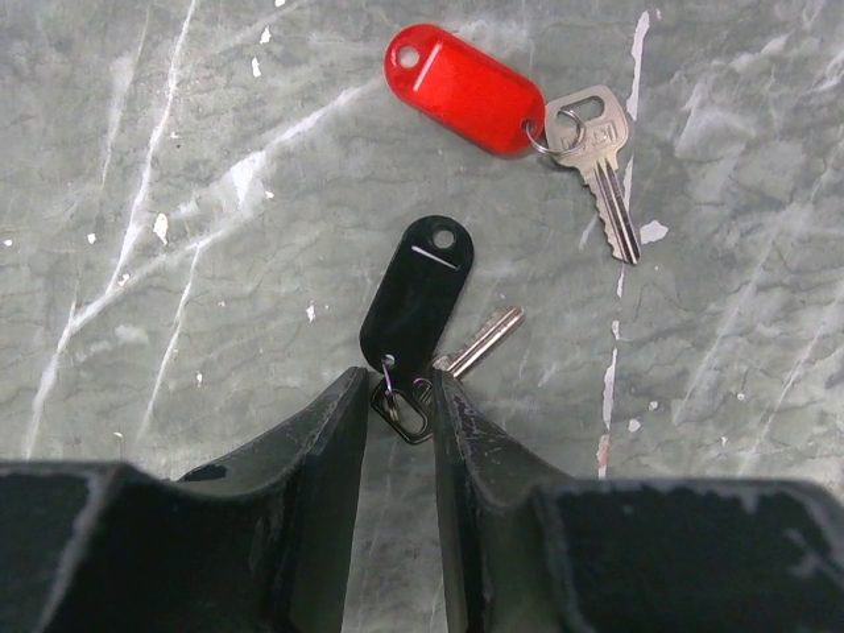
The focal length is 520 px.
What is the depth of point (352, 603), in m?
0.16
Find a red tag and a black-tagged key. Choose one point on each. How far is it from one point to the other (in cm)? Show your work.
Red tag: pixel (438, 73), depth ≈ 14.4 cm
Black-tagged key: pixel (417, 296), depth ≈ 15.1 cm
Offset in the image plane ≈ 6.2 cm
Depth offset = 15.1 - 14.4 = 0.7 cm
Distance = √(offset in the image plane² + depth offset²) = √(6.2² + 0.7²) = 6.2 cm
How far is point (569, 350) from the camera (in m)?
0.16
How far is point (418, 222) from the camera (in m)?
0.15
